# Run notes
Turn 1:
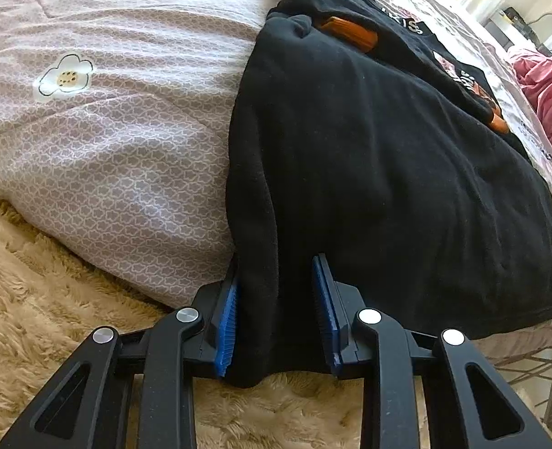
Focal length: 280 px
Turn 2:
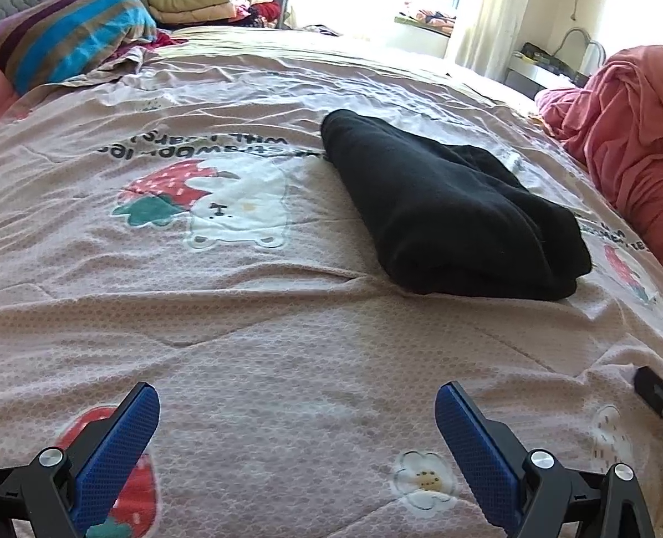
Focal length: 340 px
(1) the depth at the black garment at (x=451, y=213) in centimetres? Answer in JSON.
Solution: {"value_cm": 20.3}
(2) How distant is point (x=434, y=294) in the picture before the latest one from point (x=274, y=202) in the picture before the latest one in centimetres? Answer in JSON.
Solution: {"value_cm": 10.6}
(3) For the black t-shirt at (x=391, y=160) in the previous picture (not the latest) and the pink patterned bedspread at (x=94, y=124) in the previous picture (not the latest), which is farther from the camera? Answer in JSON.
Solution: {"value": "black t-shirt"}
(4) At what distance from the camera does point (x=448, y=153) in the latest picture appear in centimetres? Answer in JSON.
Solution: {"value_cm": 34.0}
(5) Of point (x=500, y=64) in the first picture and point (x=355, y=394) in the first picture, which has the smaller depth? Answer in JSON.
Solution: {"value": "point (x=355, y=394) in the first picture"}
